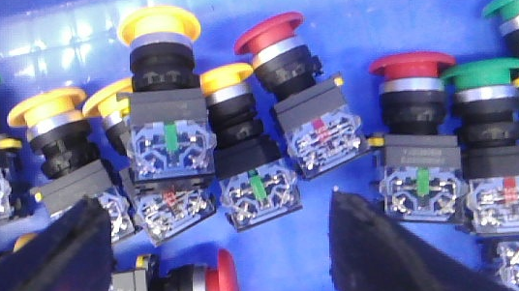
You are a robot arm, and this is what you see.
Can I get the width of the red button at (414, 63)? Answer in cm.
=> about 1.1 cm
